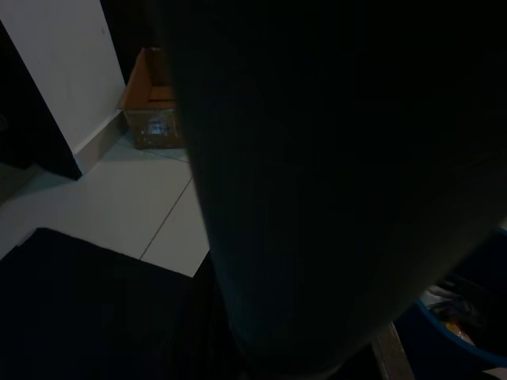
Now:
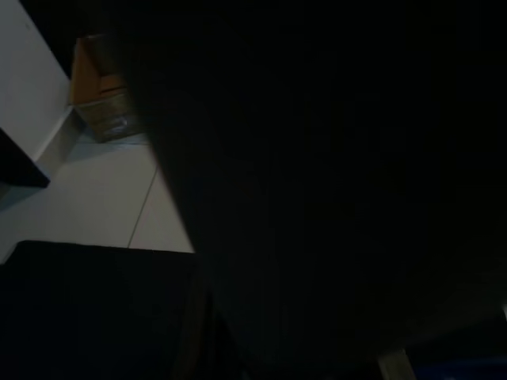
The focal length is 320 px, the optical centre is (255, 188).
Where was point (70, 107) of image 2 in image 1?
[119, 110]
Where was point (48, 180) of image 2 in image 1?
[81, 174]
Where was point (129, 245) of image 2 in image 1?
[141, 257]
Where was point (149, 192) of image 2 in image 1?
[173, 208]
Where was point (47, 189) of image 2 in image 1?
[77, 182]
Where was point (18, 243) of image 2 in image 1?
[37, 229]
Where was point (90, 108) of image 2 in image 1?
[138, 116]
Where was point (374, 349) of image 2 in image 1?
on the gripper
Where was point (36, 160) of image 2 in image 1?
[75, 153]
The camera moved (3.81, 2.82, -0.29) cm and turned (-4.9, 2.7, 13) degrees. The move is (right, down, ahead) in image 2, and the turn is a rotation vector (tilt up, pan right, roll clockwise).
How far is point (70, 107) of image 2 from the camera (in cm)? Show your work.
Same point in image 1: (119, 110)
Lens distortion: small
With the camera's turn undone = (119, 110) rotated by (4.9, -2.7, -13) degrees = (80, 115)
Parallax in x = 80 - 70 = 10 px
Pixels from centre = 80 - 255 = -175 px
Depth = (focal length * move right - pixels from centre * move ahead) / parallax = (320 * 3.81 - (-175) * (-0.29)) / 10 = (1219.2 - 50.75) / 10 = 1168.45 / 10 = 116.8 cm
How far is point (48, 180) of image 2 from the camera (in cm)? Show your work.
Same point in image 1: (81, 174)
Lens distortion: small
With the camera's turn undone = (81, 174) rotated by (4.9, -2.7, -13) degrees = (59, 188)
Parallax in x = 59 - 48 = 11 px
Pixels from centre = 59 - 255 = -196 px
Depth = (focal length * move right - pixels from centre * move ahead) / parallax = (320 * 3.81 - (-196) * (-0.29)) / 11 = (1219.2 - 56.84) / 11 = 1162.36 / 11 = 105.7 cm
